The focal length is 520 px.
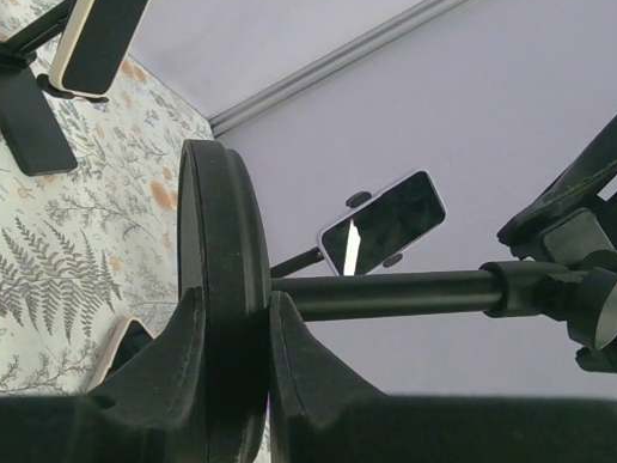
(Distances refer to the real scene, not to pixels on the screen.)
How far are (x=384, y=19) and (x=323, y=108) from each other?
0.177 m

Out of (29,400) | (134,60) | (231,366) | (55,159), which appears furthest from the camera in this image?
(134,60)

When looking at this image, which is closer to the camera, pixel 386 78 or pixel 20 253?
pixel 20 253

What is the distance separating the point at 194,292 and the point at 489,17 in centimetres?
89.0

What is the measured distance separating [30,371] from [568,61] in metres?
0.844

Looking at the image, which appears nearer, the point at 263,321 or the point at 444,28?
the point at 263,321

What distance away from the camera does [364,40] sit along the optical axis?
2.990 ft

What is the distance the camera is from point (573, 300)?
19.9cm

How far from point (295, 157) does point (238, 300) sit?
0.814 meters

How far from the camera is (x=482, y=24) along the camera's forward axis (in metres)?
0.879

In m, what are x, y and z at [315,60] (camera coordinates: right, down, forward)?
(0.009, -0.303, 0.921)

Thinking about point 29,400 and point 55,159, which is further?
point 55,159

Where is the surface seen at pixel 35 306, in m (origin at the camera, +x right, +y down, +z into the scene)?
(-0.192, 0.053, 0.341)

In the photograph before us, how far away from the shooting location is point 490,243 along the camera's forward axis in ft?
2.628

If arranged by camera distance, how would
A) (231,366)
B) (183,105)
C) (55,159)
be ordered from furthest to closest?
(183,105)
(55,159)
(231,366)

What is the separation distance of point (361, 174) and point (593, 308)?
0.701m

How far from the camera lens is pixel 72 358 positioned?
1.168ft

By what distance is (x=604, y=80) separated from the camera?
2.645 ft

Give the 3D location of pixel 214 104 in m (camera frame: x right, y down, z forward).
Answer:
(-0.173, -0.232, 0.931)

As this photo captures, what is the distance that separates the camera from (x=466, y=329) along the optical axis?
2.570ft

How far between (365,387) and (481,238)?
763 mm

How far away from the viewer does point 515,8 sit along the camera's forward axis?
2.849ft

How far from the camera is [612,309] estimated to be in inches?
7.67
